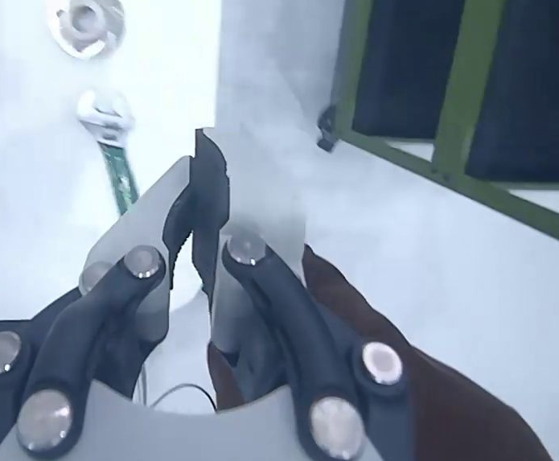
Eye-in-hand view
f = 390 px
Q: does pixel 145,302 exceed 20 cm in distance from the camera
Return a boolean.
A: false
Q: What distance is pixel 69,314 from the camera at (cm)? Tell me briefly.
A: That's 7.2 cm.
Q: camera to pixel 293,326 distance pls
Report lengths in cm. Tell me briefly.
A: I'd say 7.8 cm.
Q: Find the real distance, not the image one, between pixel 437,277 and pixel 69,314. Report lengths in cm. Tell me briefly.
A: It comes to 138.1 cm.
